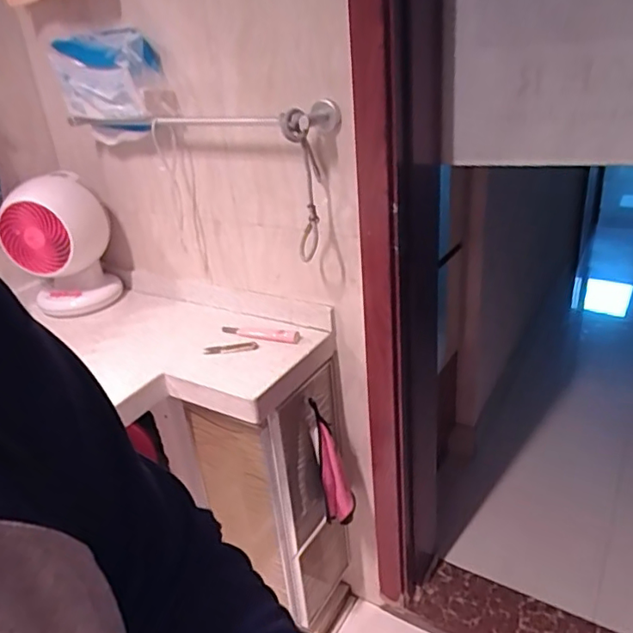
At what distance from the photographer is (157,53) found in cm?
95.5

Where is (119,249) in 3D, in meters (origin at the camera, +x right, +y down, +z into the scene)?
(-0.448, -0.151, 1.264)

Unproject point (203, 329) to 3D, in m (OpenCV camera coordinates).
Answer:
(-0.223, 0.026, 1.097)

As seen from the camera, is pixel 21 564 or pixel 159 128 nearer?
pixel 21 564

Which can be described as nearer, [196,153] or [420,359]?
[196,153]

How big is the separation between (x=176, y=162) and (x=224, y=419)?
484 mm

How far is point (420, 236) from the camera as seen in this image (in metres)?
1.054

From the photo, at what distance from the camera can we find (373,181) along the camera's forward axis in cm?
88.0

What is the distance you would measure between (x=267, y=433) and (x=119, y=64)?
0.668m

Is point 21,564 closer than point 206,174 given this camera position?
Yes

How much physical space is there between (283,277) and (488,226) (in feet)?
1.863

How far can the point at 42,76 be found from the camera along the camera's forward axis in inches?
45.94

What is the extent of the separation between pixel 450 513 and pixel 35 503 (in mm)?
1708

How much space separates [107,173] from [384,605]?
47.23 inches

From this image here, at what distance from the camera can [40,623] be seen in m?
0.183

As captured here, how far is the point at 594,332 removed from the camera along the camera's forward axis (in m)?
2.525

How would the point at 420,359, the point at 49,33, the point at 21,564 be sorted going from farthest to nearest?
the point at 420,359 > the point at 49,33 > the point at 21,564

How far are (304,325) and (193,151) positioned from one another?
0.378 m

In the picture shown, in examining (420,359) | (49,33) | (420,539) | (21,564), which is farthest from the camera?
(420,539)

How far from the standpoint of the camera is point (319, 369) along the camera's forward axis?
41.07 inches

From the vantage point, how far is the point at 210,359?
1003mm

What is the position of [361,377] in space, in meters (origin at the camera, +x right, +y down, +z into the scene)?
(0.086, 0.117, 1.061)

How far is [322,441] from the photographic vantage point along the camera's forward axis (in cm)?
107.7
